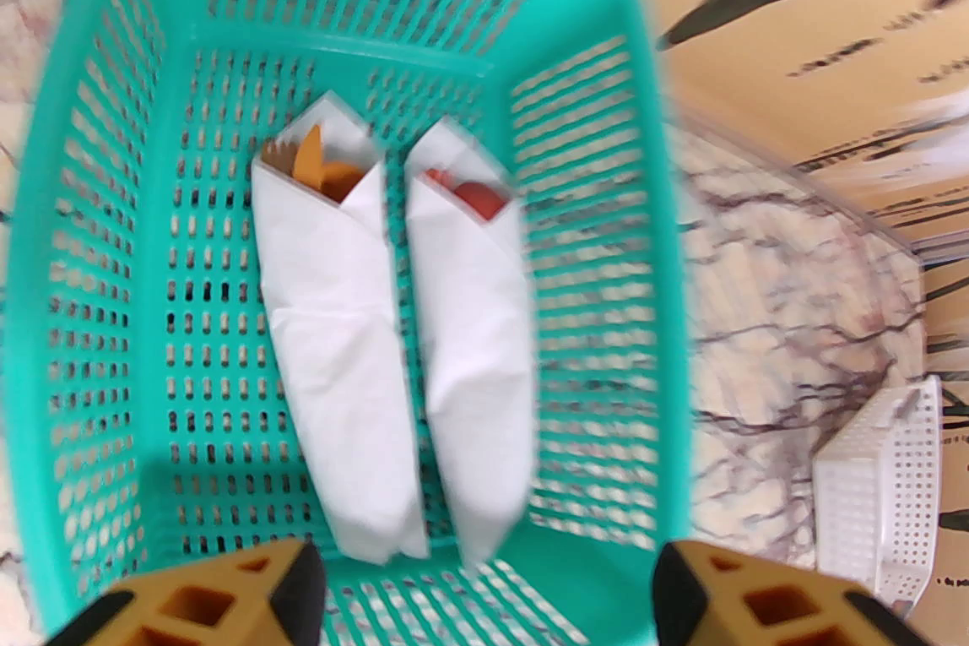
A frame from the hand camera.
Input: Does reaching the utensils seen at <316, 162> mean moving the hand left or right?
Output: left
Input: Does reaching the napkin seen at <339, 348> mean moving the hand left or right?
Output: left
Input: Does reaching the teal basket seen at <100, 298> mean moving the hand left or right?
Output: left
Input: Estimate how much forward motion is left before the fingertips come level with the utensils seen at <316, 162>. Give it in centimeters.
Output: 19.0 cm
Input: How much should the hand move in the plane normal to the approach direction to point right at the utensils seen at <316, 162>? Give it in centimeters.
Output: 6.8 cm left and 2.3 cm up
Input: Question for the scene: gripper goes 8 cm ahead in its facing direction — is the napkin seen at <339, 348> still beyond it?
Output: yes
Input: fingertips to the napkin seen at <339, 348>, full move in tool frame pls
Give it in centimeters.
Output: 5.5 cm left, 4.9 cm down and 14.5 cm forward
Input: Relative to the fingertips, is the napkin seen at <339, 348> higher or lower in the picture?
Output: higher
